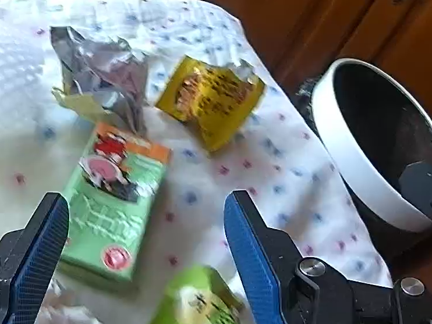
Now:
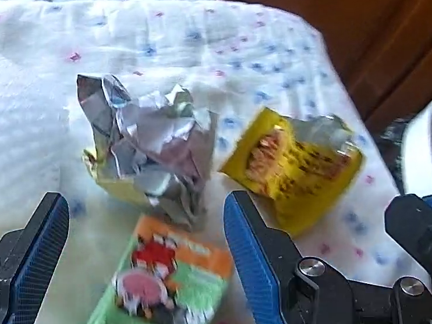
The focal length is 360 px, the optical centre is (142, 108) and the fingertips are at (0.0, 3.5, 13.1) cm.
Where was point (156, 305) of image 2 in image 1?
[113, 182]
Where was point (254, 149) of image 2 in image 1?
[180, 88]
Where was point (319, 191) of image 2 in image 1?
[232, 111]
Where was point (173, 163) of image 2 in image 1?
[118, 82]
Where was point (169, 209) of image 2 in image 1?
[118, 122]
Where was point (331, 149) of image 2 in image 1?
[237, 76]
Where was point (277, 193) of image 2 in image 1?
[198, 110]
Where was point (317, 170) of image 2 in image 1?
[226, 90]
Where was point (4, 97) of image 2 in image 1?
[2, 43]
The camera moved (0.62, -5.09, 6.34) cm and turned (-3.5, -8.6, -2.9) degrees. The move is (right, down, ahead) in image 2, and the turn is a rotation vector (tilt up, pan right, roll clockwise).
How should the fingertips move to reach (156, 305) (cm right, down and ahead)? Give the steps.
In image 1: (113, 182)
Lens distortion: too large to triangulate
Depth ~ 12.7 cm
Right of the camera ~ 0.5 cm
Down from the camera ~ 7.8 cm
Offset = (right, down, depth) - fingertips = (0.5, 7.8, 12.7) - (0.0, 3.5, 13.1) = (0.5, 4.3, -0.4) cm
Would closing now pinch that exact spot? no
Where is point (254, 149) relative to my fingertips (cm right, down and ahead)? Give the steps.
In image 1: (180, 88)
Lens distortion: small
With the camera's turn undone = (180, 88) rotated by (3.5, 8.6, 2.9) degrees = (238, 68)
Shift in y = 68 - 149 = -81 px
Pixels from centre = 68 - 108 = -40 px
Depth = (focal length * move down - pixels from centre * move ahead) / shift = (360 * (-5.09) - (-40) * 6.34) / (-81) = (-1832.4 - (-253.6)) / (-81) = -1578.8 / (-81) = 19.5 cm
Right of the camera ~ 6.3 cm
Down from the camera ~ 2.3 cm
Offset = (right, down, depth) - fingertips = (6.3, 2.3, 19.5) - (0.0, 3.5, 13.1) = (6.3, -1.2, 6.4) cm
Would closing now pinch that exact spot? no
